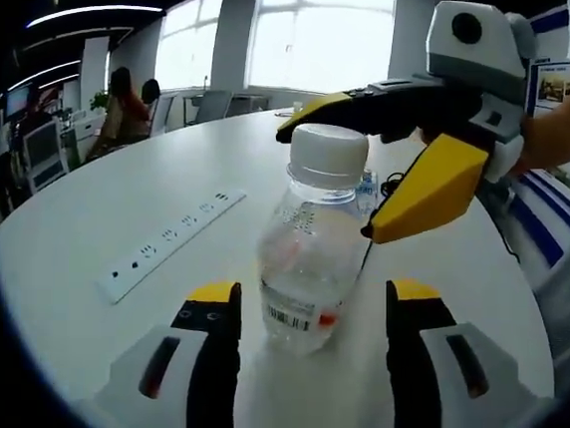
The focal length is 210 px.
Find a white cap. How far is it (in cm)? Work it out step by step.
Location: (329, 155)
Opposite edges: (291, 151), (365, 162)
Apparent size = sqrt((365 - 291)^2 + (162 - 151)^2) = 75 px
Actual size: about 3.0 cm
Distance from the camera = focal length * actual size / apparent size = 210 * 3.0 / 75 = 8.4 cm
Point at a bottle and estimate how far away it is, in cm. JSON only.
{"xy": [311, 242], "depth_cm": 8.8}
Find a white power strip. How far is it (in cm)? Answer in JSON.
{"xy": [151, 252], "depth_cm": 20.8}
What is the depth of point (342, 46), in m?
1.969
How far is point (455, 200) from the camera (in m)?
0.072
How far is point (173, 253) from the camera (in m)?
0.219
